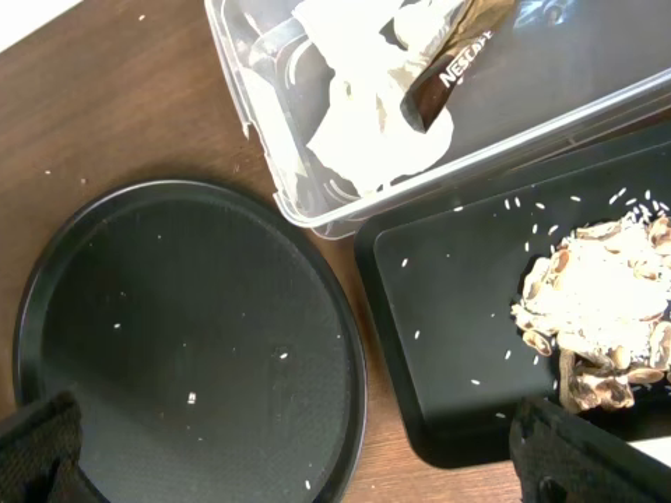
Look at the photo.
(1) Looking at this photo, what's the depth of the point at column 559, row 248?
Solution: It's roughly 34.2 centimeters from the lens.
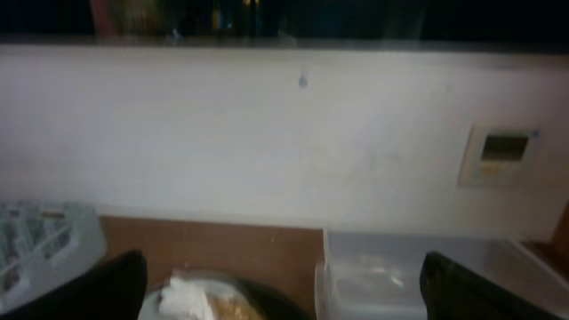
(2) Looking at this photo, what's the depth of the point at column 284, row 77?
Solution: It's roughly 56.1 centimeters from the lens.
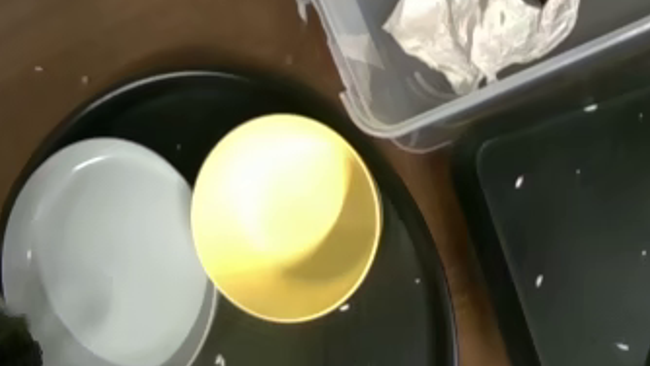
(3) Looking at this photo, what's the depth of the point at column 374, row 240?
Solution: It's roughly 37.5 centimeters from the lens.
